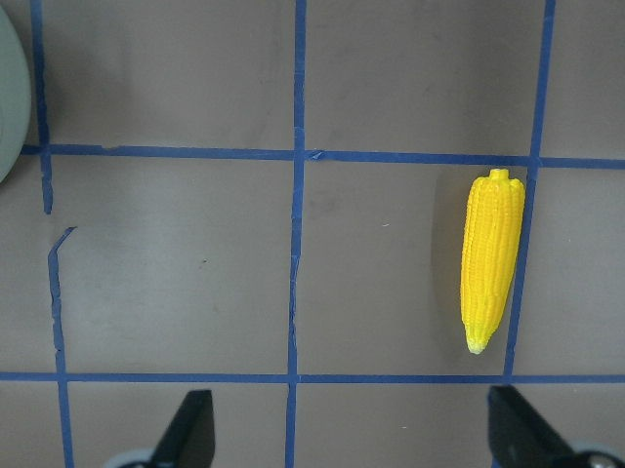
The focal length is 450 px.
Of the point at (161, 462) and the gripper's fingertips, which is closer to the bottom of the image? the point at (161, 462)
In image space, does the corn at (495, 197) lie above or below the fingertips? above
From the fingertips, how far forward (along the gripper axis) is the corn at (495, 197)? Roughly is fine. 26 centimetres
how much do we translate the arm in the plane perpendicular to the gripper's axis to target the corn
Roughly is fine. 15 centimetres right, then 7 centimetres up
